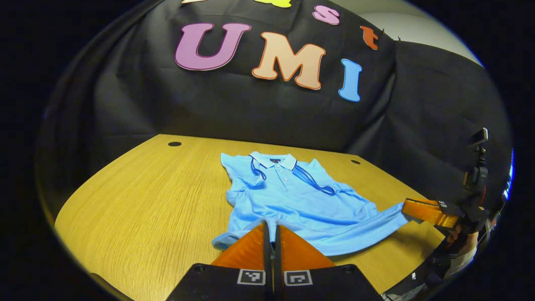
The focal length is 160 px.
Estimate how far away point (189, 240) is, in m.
0.18
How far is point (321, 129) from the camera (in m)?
0.77
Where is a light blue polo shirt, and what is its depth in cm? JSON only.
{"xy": [284, 193], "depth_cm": 34.7}
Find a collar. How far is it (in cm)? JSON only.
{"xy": [288, 160], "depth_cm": 53.9}
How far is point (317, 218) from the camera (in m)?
0.27
